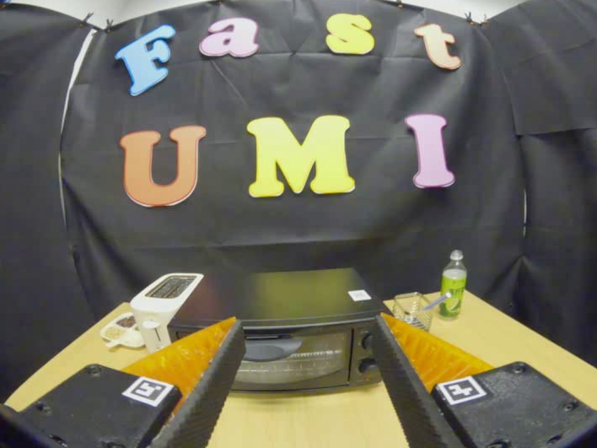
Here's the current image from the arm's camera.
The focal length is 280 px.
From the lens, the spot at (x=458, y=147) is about 83 centimetres away.
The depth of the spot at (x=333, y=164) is 83 centimetres.
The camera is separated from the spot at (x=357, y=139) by 83 centimetres.
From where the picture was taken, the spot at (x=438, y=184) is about 82 centimetres away.
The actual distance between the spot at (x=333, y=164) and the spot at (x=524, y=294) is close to 97 centimetres.
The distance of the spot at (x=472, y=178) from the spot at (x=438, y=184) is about 16 centimetres.
